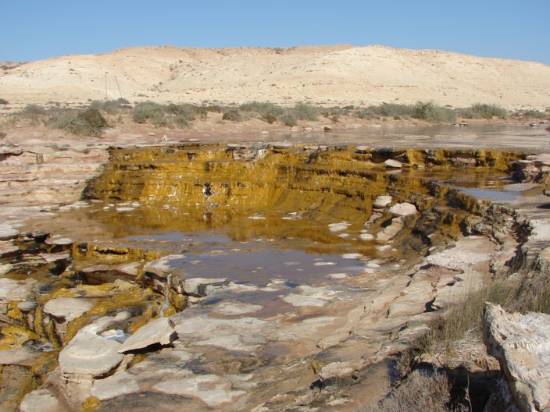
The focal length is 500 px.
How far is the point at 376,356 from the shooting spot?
3417 millimetres

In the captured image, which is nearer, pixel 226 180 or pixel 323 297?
pixel 323 297

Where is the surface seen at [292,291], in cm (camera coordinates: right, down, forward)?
(21, 100, 584)

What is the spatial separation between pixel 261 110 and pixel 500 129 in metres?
11.7

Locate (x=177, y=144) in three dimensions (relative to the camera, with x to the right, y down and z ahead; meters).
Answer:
(-3.16, -1.99, 16.35)

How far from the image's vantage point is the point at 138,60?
6820 cm

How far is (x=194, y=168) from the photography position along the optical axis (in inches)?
523

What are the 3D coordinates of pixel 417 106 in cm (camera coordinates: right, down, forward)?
(876, -611, 3101)

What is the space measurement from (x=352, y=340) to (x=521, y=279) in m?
1.35

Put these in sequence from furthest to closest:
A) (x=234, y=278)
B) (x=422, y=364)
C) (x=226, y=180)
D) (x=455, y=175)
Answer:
(x=226, y=180) → (x=455, y=175) → (x=234, y=278) → (x=422, y=364)

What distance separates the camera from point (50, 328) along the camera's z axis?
625 cm

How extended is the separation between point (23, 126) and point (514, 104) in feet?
139

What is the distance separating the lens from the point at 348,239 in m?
8.43

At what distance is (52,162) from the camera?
13.9 metres

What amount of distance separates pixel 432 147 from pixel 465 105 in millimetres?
32392

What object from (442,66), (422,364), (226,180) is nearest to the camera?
(422,364)

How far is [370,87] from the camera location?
44.0 metres

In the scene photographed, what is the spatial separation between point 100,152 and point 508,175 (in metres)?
11.0

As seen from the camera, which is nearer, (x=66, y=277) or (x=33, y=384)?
(x=33, y=384)

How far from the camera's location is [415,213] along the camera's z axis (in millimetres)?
8590

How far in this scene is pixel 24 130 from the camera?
18381mm

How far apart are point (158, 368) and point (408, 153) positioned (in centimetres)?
918

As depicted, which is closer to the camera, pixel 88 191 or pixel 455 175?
pixel 455 175
